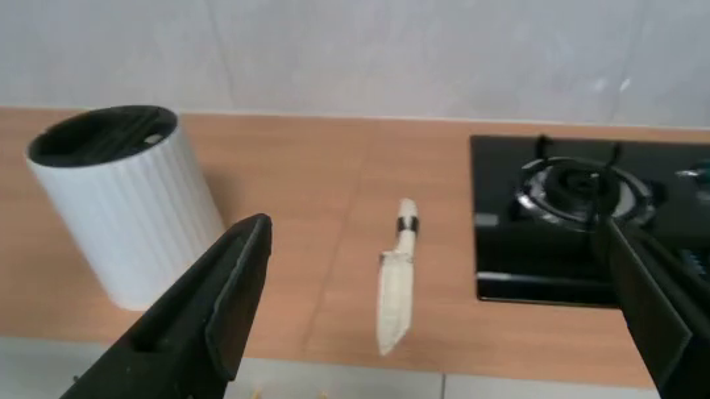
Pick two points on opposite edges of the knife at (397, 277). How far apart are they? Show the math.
Physical size ≈ 4.4 cm
Edges: (378, 276), (412, 278)
Apparent size = √((412 - 378)² + (278 - 276)²) = 34 px
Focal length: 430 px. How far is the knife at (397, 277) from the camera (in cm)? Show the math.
Depth = focal length · physical size / apparent size = 430 · 4.4 / 34 = 55.6 cm
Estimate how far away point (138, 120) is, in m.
0.463
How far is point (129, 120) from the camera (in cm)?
46.4
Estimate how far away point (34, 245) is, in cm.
60.7
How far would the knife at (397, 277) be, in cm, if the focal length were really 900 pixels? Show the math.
Depth = focal length · physical size / apparent size = 900 · 4.4 / 34 = 116.5 cm
